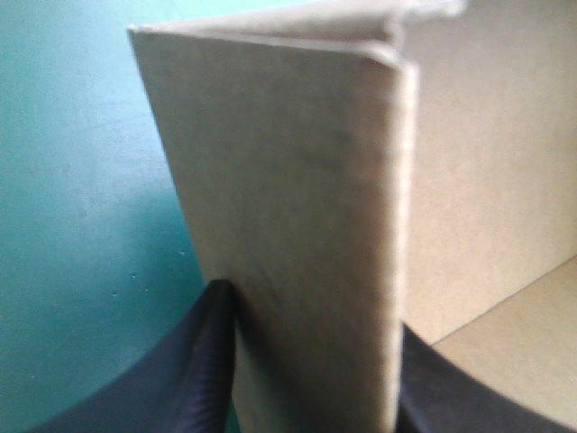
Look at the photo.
whats closer to the camera the spot at (305,265) or the spot at (64,66)
a: the spot at (64,66) b: the spot at (305,265)
Answer: b
What's the camera depth reading for the doubled wall seen at (288,180)?
a: 0.051 metres b: 0.072 metres c: 0.036 metres
Answer: b
Do you think the spot at (141,137) or the spot at (316,232) is closer to the camera?
a: the spot at (316,232) b: the spot at (141,137)
Answer: a
Less than 0.046 metres from the camera: is that where the spot at (523,409) is?
a: No b: Yes
Answer: a
How far is the spot at (30,206) from where the picture was taken?
a: 0.132 metres b: 0.242 metres c: 0.039 metres d: 0.072 metres
Answer: b
